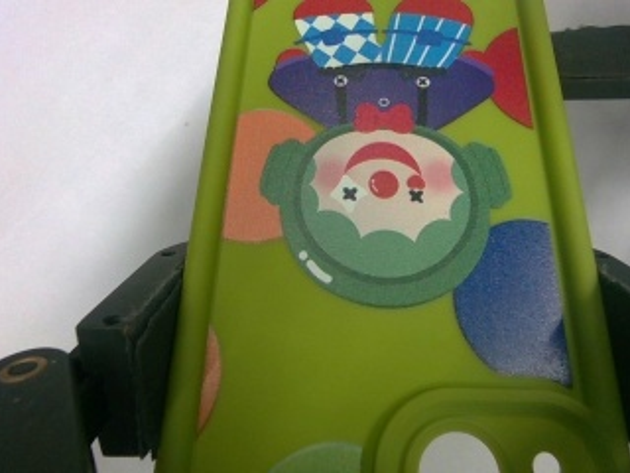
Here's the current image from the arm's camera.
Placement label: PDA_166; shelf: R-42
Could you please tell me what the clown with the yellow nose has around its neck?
The clown's nose is actually red, and it has a red bow tie at its neck.
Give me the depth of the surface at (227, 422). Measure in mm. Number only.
66
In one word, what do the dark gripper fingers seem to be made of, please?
Plastic
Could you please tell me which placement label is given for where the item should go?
The placement label given is PDA_166.
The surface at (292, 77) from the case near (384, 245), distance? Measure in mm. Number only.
40
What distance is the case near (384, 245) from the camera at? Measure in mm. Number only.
73
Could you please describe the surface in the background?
The background is a plain, white surface.
